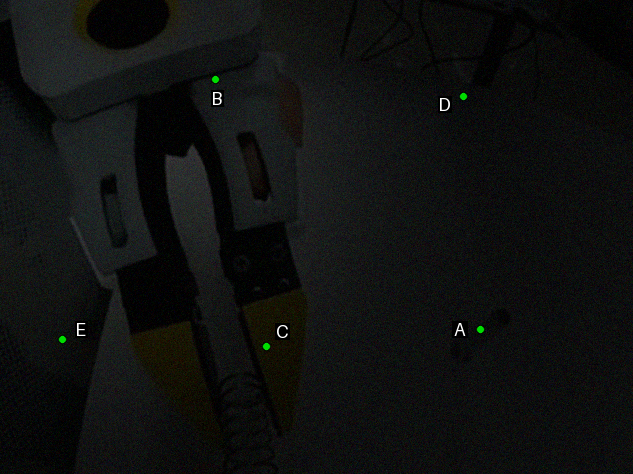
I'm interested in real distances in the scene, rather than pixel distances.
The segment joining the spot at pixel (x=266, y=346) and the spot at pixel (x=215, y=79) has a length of 9.0 cm.
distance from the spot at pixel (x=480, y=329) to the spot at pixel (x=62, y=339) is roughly 27.5 cm
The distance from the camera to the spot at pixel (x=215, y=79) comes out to 12.6 cm.
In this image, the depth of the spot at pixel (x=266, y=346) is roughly 12.4 cm.
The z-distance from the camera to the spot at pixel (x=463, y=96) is 47.5 cm.
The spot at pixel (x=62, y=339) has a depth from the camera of 22.9 cm.
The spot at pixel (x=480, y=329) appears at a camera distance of 23.3 cm.
